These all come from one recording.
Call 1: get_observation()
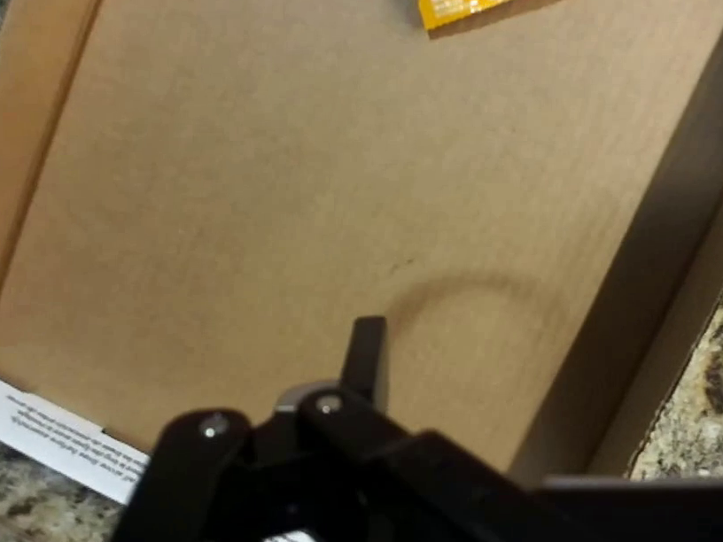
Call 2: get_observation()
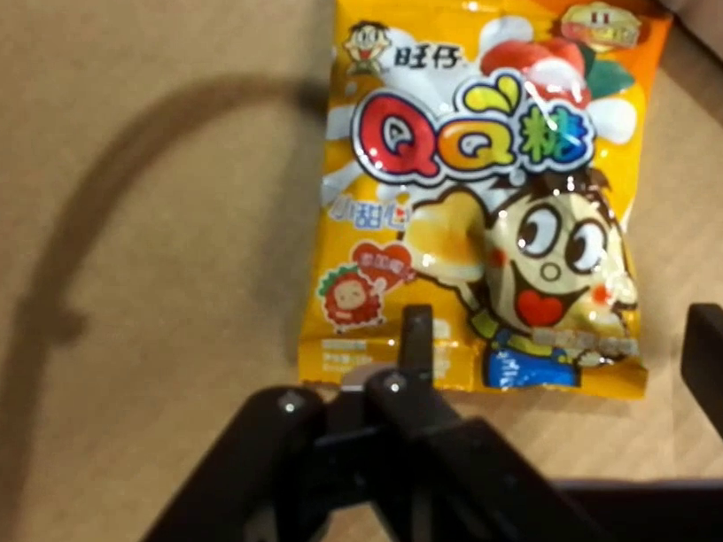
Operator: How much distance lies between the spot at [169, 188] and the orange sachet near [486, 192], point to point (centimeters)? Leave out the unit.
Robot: 8.7
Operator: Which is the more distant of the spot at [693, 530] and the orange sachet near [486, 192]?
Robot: orange sachet near [486, 192]
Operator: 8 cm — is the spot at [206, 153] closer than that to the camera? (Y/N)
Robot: N.
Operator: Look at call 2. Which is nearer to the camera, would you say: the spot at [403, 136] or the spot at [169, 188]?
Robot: spot at [403, 136]
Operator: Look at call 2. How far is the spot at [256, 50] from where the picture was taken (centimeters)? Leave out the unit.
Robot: 18.3
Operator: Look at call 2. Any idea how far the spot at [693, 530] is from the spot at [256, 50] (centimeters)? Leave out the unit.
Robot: 15.7
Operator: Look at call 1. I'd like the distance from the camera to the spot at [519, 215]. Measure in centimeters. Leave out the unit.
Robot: 29.7
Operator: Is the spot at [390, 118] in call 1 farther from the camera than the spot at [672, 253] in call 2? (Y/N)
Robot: Y.
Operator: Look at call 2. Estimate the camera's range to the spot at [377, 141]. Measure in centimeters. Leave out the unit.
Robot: 16.3
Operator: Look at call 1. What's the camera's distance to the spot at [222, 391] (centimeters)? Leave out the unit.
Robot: 34.0
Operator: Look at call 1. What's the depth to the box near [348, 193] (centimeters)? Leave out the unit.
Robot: 31.6
